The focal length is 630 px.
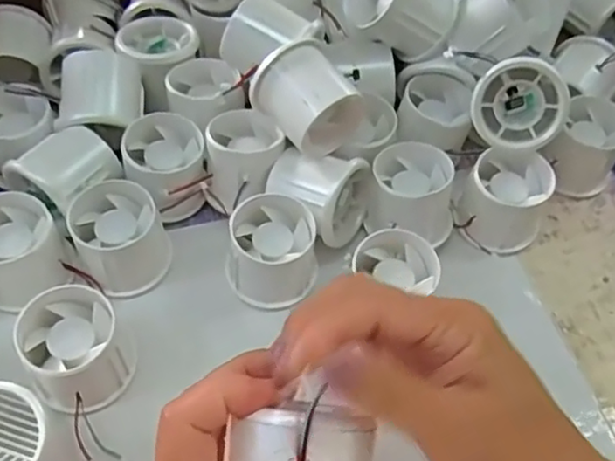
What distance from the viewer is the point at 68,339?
34.0 centimetres

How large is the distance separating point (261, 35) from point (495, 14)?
15.0 cm

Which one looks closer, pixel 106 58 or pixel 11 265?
pixel 11 265

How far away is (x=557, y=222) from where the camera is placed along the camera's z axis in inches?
17.62

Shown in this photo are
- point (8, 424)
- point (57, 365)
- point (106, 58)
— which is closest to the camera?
point (8, 424)

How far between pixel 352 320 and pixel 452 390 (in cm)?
4.4

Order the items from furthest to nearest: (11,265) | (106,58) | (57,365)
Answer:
(106,58)
(11,265)
(57,365)

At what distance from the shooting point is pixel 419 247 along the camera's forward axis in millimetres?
376

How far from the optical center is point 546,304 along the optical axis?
410 mm

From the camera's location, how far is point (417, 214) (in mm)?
396

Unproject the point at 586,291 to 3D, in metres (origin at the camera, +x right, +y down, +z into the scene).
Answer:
(0.183, 0.040, 0.416)

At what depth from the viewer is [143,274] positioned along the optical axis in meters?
0.390

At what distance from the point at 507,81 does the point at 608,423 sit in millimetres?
216

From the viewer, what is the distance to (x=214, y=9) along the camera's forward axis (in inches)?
18.87

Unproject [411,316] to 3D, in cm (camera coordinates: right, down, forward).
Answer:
(3.8, 3.1, 23.0)

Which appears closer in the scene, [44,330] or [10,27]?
[44,330]

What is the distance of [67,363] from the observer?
13.08 inches

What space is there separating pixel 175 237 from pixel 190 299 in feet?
0.139

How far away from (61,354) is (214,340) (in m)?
0.090

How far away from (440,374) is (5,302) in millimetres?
271

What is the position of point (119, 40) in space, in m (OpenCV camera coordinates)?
(-0.133, -0.135, 0.450)

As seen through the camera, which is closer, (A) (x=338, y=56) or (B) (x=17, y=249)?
(B) (x=17, y=249)

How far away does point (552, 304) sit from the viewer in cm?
41.1
